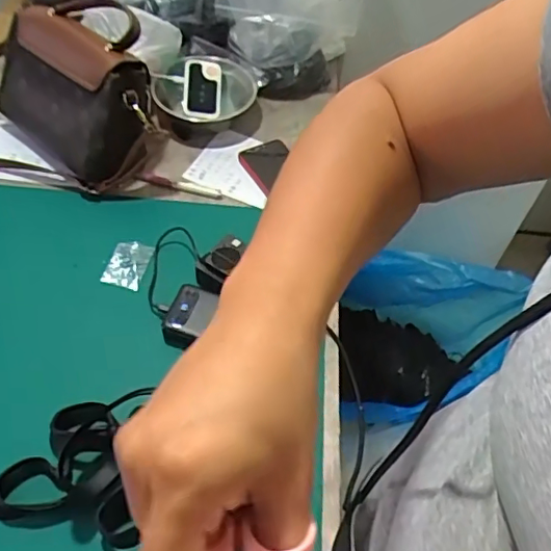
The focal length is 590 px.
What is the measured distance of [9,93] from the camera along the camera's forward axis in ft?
2.85

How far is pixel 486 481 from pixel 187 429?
180 millimetres

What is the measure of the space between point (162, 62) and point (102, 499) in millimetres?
678

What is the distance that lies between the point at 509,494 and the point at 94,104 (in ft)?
2.30

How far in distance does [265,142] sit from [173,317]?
36.4cm

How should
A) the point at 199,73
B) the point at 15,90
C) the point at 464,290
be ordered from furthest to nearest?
the point at 464,290 → the point at 199,73 → the point at 15,90

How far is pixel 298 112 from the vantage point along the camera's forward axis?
1.02m

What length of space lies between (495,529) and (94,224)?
671 millimetres

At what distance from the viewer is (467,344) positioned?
5.144 feet

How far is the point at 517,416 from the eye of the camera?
0.723 feet

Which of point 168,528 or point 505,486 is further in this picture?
point 505,486

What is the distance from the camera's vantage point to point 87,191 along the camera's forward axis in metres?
0.84

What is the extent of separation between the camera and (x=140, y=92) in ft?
2.59

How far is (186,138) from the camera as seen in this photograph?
0.93 m

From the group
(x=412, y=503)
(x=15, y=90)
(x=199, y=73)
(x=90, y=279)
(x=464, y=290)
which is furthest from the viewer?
(x=464, y=290)

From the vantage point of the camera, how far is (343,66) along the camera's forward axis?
43.66 inches

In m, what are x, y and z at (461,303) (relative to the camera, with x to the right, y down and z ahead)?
(0.461, 0.068, 1.476)

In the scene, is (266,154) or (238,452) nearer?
(238,452)

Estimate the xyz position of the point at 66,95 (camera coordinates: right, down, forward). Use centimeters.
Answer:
(-28.5, -24.5, 80.8)

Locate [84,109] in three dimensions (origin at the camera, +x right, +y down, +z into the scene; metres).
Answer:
(-0.251, -0.218, 0.783)

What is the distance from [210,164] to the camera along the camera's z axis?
91.5cm

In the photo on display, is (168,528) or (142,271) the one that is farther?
(142,271)

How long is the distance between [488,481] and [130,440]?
190 mm
